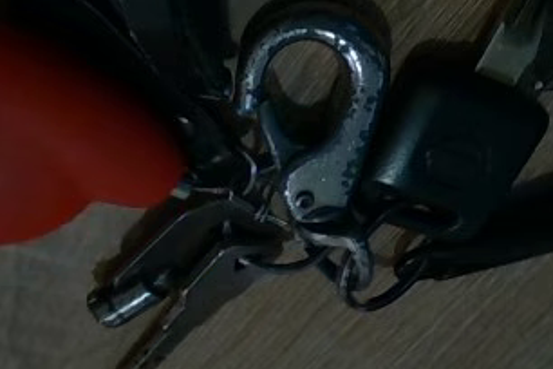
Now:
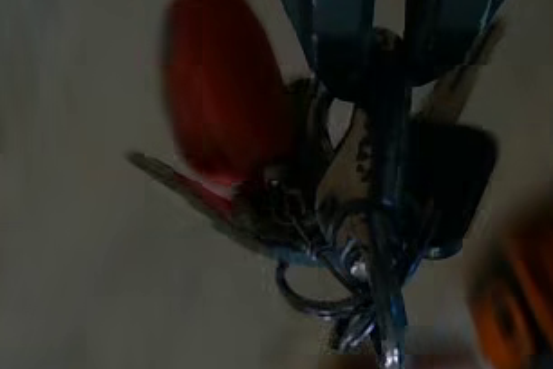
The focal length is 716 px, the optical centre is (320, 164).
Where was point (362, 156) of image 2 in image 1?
moved
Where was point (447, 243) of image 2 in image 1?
on the gripper
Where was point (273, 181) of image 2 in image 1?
moved
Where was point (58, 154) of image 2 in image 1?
out of view
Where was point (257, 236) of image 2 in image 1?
on the gripper
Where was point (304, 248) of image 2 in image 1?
on the gripper
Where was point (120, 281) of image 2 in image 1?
out of view
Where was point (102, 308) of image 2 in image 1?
out of view
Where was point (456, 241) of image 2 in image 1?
on the gripper
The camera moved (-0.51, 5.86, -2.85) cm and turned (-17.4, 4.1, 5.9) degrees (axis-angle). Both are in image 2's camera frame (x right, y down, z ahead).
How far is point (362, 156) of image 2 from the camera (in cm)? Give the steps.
Same point in image 1: it moved, so can't triangulate
Estimated depth ≈ 10.0 cm
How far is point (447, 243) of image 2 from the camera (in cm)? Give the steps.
Same point in image 1: it moves with the camera, so can't triangulate
Estimated depth ≈ 10.6 cm
